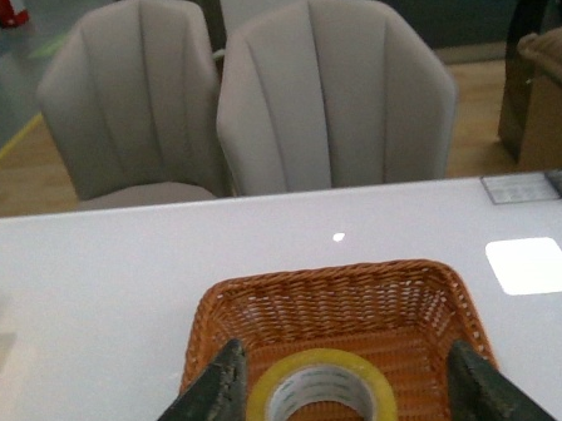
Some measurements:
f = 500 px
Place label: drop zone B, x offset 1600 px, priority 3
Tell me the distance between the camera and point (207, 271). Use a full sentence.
Seen from the camera, point (207, 271) lies at a depth of 62.5 centimetres.
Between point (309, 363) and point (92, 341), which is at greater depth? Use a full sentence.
Between point (92, 341) and point (309, 363), the one that lies farther from the camera is point (92, 341).
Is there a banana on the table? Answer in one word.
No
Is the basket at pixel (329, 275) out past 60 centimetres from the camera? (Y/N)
N
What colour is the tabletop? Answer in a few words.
White.
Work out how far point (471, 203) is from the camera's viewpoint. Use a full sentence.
Point (471, 203) lies at roughly 68.7 centimetres from the camera.
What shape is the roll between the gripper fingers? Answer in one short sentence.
It is round, like a ring.
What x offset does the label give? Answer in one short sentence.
The label gives an x offset of 1600 px.
